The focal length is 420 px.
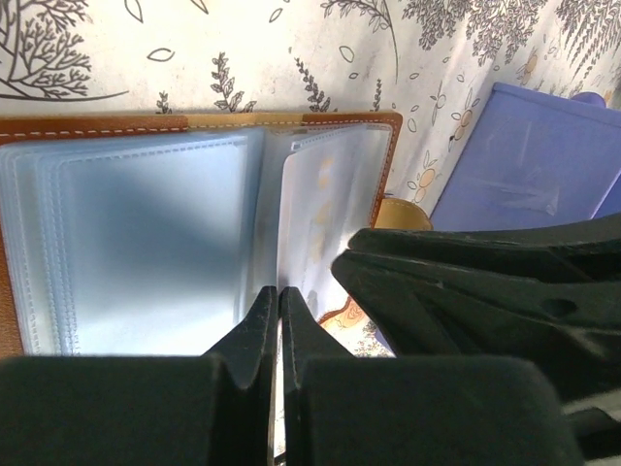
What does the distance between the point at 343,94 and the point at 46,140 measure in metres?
0.098

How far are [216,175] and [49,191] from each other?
1.82 inches

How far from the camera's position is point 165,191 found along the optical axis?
11.6 centimetres

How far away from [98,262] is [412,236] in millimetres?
114

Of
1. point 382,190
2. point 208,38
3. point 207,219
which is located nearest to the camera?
point 208,38

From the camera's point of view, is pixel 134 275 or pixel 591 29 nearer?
pixel 134 275

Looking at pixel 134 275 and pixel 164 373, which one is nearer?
pixel 164 373

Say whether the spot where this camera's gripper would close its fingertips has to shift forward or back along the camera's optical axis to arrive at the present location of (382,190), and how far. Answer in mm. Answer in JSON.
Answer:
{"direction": "forward", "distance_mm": 49}

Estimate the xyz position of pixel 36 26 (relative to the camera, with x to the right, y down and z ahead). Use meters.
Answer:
(-0.057, -0.043, 0.083)

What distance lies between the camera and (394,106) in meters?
0.176

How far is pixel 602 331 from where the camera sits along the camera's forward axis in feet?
0.357

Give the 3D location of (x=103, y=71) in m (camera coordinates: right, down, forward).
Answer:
(-0.049, -0.038, 0.095)

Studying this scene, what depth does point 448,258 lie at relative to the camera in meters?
0.163

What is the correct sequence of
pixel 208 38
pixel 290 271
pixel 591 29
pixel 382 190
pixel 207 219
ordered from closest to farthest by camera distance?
pixel 208 38 < pixel 207 219 < pixel 290 271 < pixel 382 190 < pixel 591 29

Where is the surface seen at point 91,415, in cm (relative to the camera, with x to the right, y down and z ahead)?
(-1.6, 1.4, 3.0)

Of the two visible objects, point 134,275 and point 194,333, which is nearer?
point 134,275

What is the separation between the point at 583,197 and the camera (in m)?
0.196

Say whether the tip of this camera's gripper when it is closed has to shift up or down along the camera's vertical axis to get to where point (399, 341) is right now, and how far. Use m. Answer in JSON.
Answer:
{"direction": "down", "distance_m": 0.021}

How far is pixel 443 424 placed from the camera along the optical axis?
0.101 feet

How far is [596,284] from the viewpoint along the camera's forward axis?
0.120 metres

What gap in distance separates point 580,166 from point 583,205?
0.018 metres

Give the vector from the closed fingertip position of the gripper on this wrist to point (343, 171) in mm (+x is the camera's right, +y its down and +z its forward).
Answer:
(23, -44, 14)

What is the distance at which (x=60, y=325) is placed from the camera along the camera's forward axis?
0.111 metres

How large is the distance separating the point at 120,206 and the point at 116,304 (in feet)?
0.101

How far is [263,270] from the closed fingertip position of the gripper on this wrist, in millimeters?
10

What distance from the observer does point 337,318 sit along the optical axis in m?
0.233
